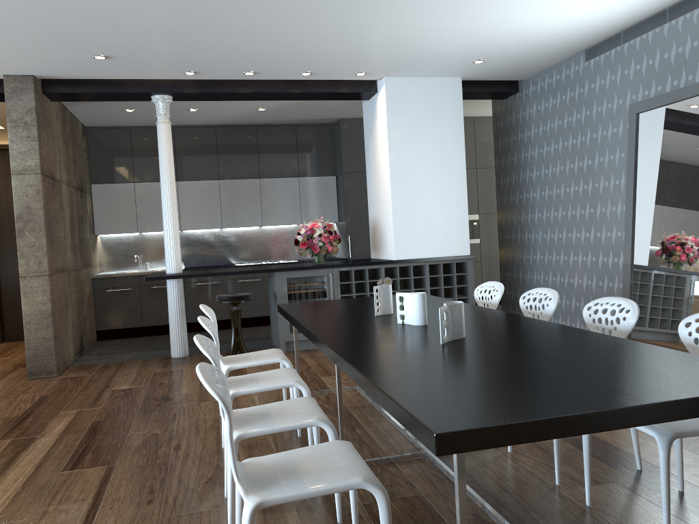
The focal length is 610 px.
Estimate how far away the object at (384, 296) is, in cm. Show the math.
Endpoints: (382, 278), (384, 315)
Actual size ≈ 23.2 cm
Size in the image = √((384 - 382)² + (315 - 278)²) = 37 px
Distance = focal length × actual size / size in the image = 610 × 23.2 / 37 = 382.5 cm
